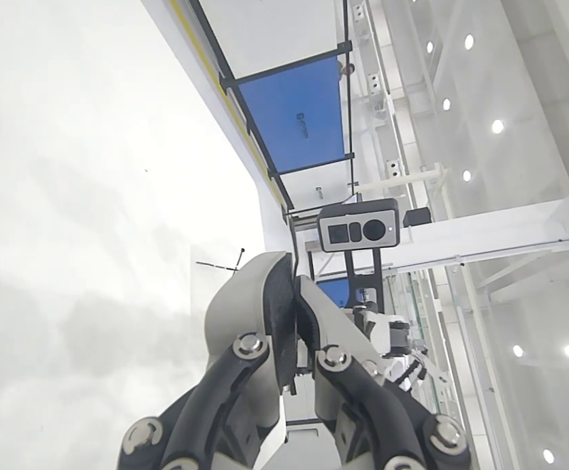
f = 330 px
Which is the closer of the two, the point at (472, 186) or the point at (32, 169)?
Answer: the point at (32, 169)
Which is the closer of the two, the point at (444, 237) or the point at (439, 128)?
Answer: the point at (444, 237)
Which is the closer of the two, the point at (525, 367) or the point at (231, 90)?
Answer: the point at (231, 90)
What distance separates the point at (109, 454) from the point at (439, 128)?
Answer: approximately 5.91m
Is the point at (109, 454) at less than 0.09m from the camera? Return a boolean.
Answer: false
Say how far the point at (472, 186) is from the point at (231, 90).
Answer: approximately 3.79m
